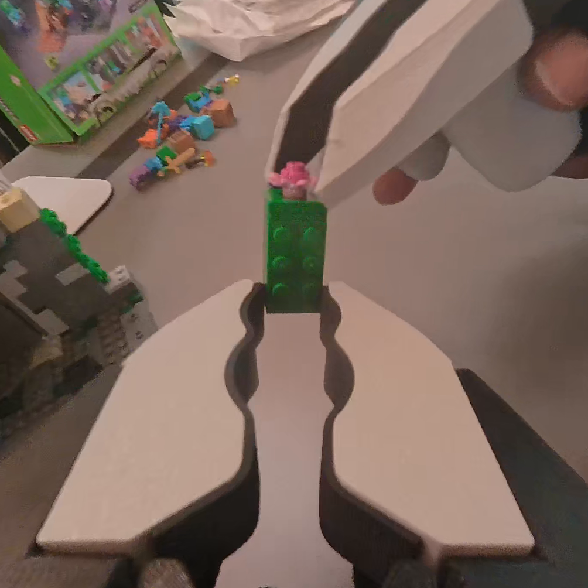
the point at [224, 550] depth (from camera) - 7.2cm
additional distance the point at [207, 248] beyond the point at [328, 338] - 19.6cm
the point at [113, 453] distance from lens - 7.3cm
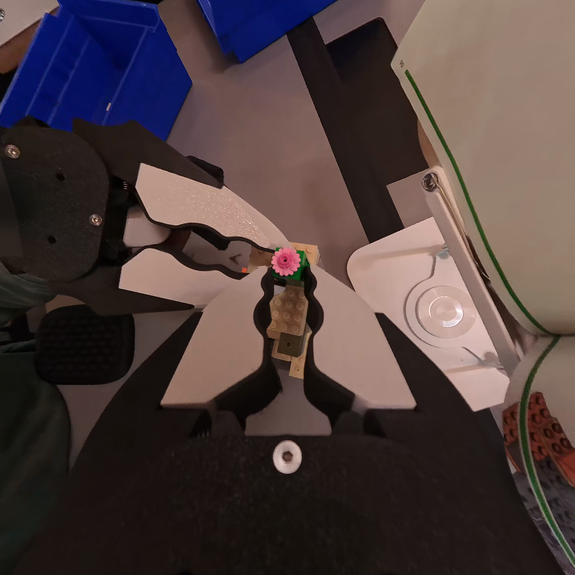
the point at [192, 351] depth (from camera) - 7.8cm
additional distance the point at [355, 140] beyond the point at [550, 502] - 24.8cm
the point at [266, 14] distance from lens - 35.7cm
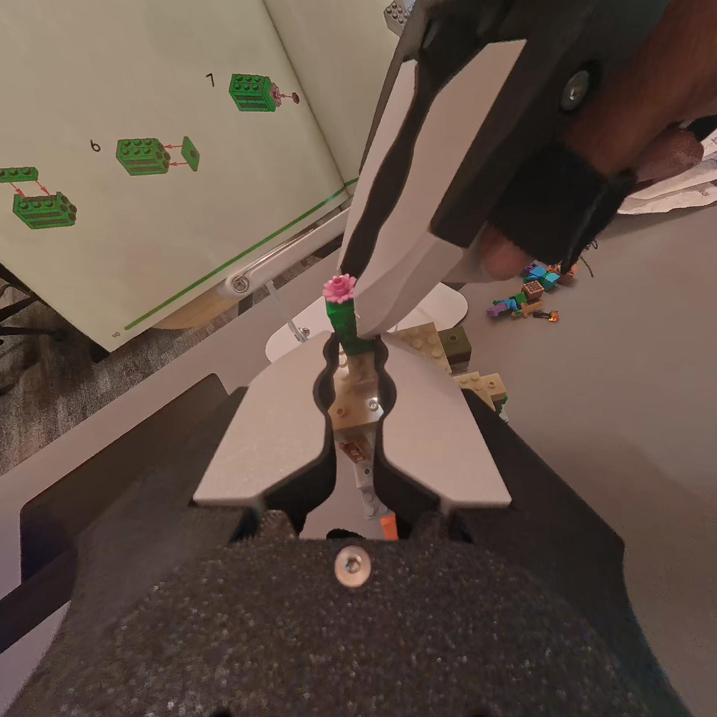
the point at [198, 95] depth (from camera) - 16.4cm
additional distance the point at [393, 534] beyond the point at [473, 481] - 17.6cm
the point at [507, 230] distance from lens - 8.7cm
